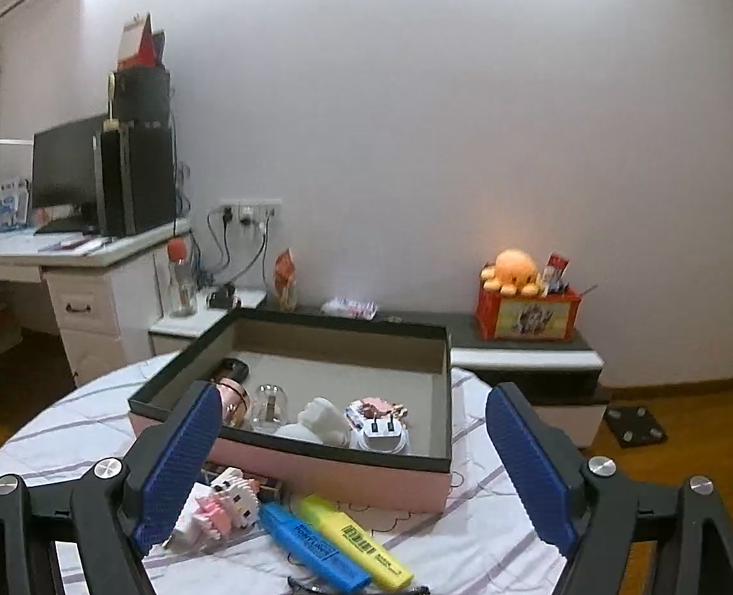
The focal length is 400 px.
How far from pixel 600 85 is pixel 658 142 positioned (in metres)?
0.334

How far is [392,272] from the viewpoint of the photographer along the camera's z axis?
4.691ft

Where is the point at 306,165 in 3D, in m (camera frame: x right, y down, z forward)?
(-0.207, -0.462, 1.322)

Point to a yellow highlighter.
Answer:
(359, 543)

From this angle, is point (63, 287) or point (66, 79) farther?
point (66, 79)

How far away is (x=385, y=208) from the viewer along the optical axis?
135.1cm

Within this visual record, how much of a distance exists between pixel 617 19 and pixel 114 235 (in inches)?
78.66

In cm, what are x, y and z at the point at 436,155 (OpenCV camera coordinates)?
(24.0, -47.9, 127.2)

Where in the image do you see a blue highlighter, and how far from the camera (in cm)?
[311, 546], 22.7 cm

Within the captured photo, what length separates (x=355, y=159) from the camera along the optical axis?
1301mm

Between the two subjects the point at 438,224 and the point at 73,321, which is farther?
the point at 438,224

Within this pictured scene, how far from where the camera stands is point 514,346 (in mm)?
1202

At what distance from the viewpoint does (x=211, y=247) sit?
1.448 m

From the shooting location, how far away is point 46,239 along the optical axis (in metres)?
1.130

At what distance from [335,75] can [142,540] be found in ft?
4.597

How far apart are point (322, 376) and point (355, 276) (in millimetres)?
1000

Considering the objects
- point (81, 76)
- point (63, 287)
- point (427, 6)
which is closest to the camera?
point (63, 287)

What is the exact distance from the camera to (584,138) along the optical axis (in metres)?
1.190

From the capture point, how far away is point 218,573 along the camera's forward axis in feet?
0.683
